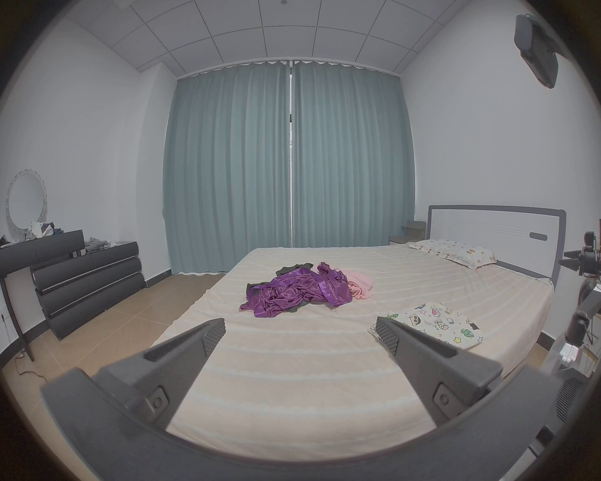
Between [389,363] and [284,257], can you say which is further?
[284,257]

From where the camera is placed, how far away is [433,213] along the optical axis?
153.2cm

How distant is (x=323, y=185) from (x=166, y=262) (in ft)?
7.228

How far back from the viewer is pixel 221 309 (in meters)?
0.528

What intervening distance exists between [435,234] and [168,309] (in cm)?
272.1

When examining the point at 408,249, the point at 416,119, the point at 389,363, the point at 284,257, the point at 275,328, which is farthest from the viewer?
the point at 416,119

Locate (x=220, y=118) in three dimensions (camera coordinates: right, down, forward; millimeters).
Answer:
(-968, -1493, 1579)

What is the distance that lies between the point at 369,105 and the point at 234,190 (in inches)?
79.76

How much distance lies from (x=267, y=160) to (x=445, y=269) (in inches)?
74.85

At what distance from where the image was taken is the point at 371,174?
1788 mm

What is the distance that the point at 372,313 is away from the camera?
0.497 meters

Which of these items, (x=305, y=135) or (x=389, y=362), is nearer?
(x=389, y=362)

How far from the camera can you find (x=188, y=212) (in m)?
1.730

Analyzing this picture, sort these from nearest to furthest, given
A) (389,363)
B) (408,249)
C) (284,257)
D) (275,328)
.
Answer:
(389,363) < (275,328) < (284,257) < (408,249)

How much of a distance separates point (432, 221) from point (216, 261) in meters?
2.627

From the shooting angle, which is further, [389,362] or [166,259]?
[166,259]

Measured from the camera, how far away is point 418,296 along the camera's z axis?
0.567m

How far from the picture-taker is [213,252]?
183.8 cm

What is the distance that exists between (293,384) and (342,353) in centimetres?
14.5

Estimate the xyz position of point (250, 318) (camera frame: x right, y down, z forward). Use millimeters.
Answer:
(-162, 256, 490)

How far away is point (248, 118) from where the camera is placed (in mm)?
1592

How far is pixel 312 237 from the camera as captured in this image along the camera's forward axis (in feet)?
6.153

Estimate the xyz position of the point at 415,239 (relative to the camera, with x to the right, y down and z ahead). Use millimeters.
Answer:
(1433, -11, 1745)
